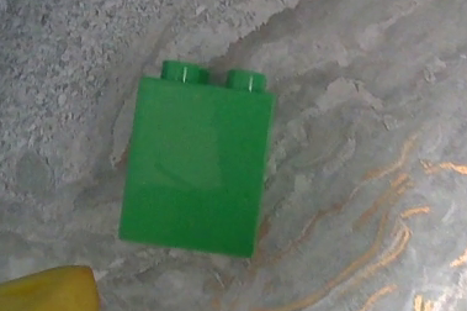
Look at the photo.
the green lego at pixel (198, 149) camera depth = 111 millimeters
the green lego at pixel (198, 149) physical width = 31 millimeters
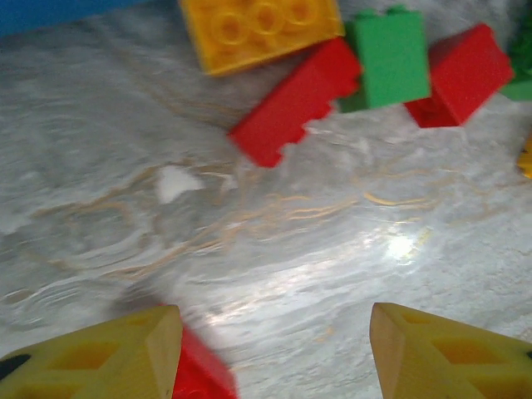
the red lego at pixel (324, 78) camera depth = 141 millimeters
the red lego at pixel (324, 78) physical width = 21 millimeters
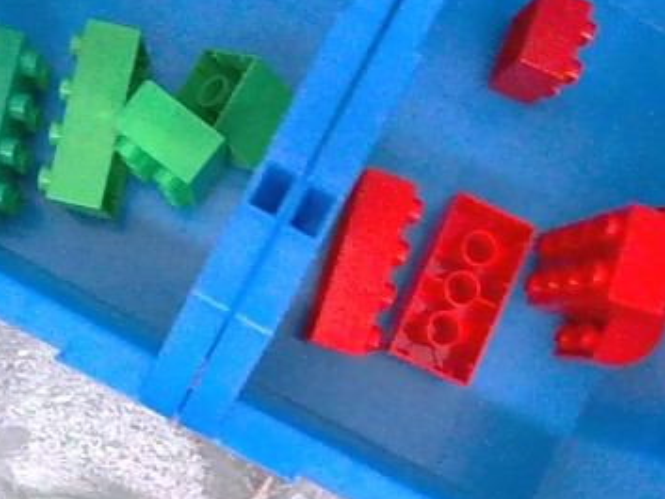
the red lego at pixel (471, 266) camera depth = 267 millimeters
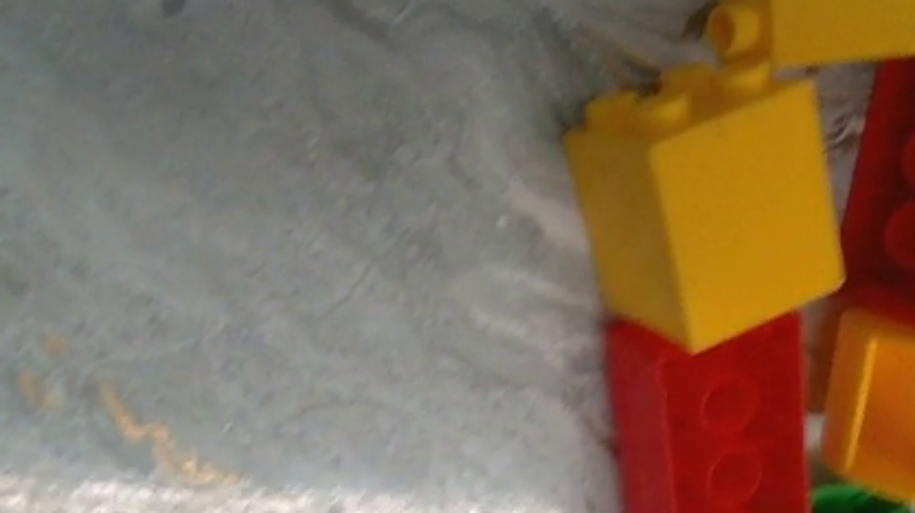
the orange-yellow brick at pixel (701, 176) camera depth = 142 millimeters
